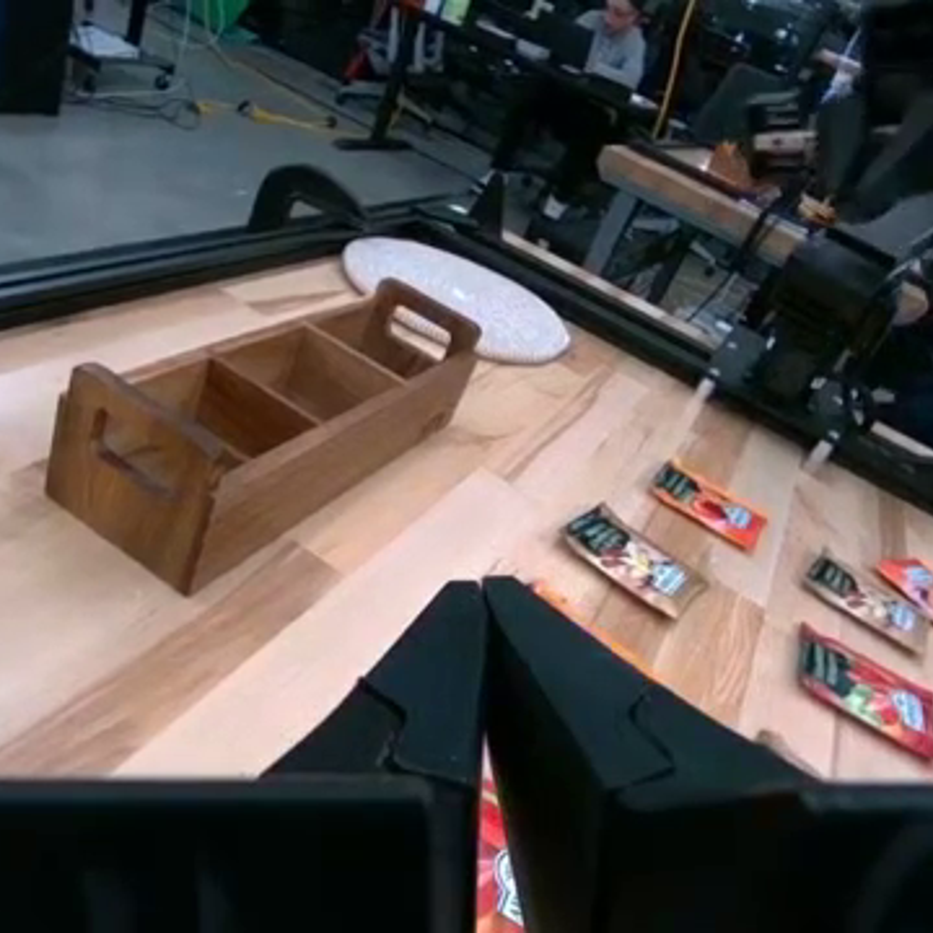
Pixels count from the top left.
Q: whats the distance gripper tips -> the wooden box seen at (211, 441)
Tell me briefly.
A: Around 20.6 cm to the wooden box.
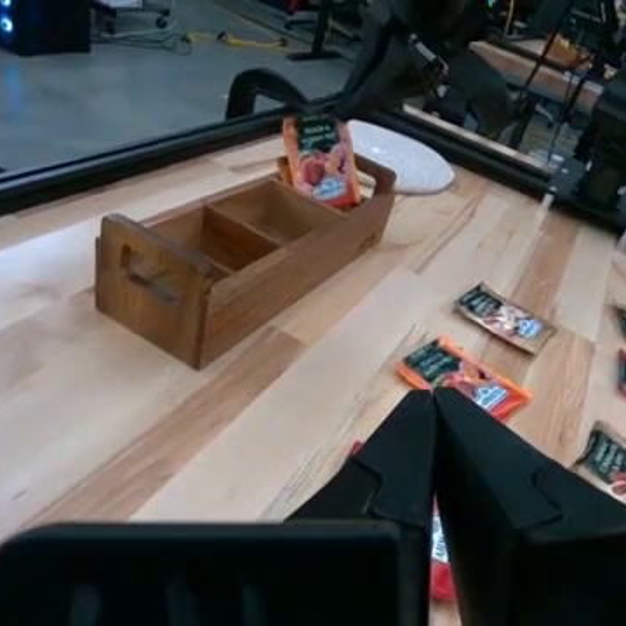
Q: whats the distance gripper tips -> the orange sachet seen at (317, 133)
Tell me briefly.
A: Around 37.2 cm to the orange sachet seen at (317, 133).
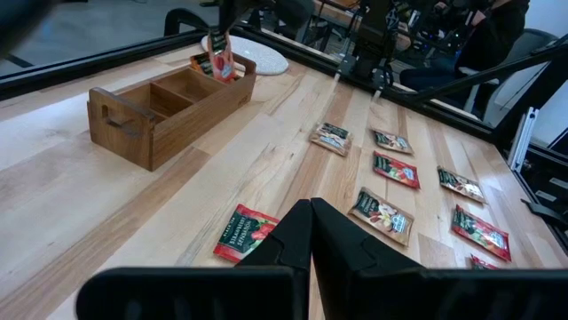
Q: whats the distance gripper tips -> the small wooden box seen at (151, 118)
Tell me briefly.
A: Around 21.4 cm to the small wooden box.
